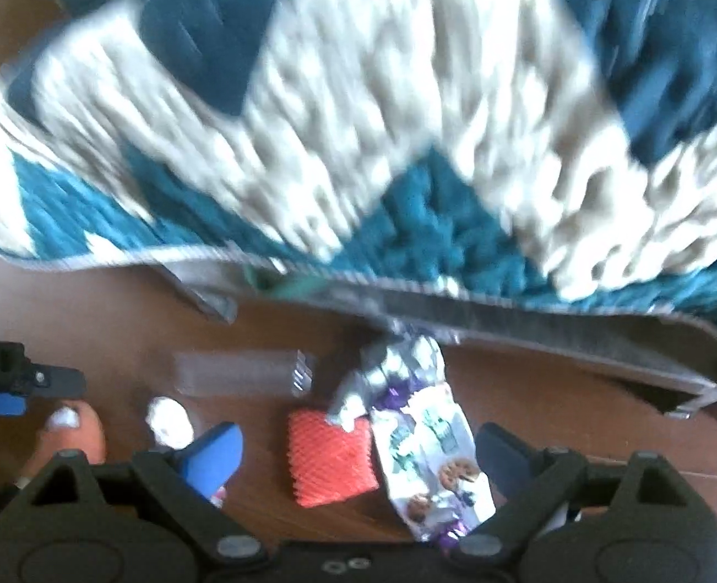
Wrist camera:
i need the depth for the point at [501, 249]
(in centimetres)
17.8 cm
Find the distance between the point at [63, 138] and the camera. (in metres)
0.186 m
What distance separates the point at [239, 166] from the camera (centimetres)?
17.2 cm
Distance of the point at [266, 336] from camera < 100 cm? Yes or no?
Yes
